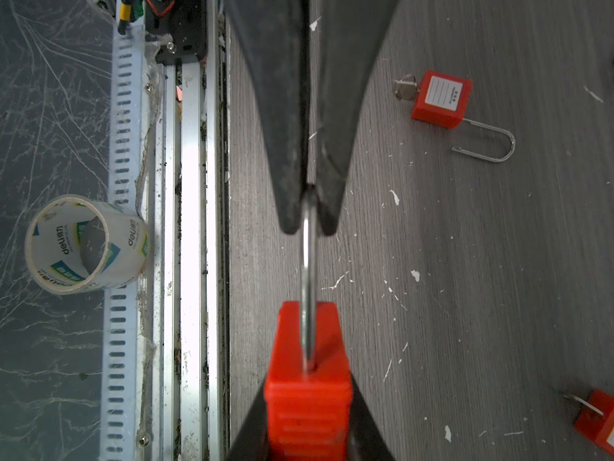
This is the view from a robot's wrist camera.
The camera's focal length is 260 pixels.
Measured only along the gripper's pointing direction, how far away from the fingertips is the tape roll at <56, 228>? 6.9 inches.
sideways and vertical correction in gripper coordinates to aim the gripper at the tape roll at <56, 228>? Left 9.8 inches / down 1.0 inches.
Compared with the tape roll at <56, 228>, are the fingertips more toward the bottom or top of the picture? Bottom.
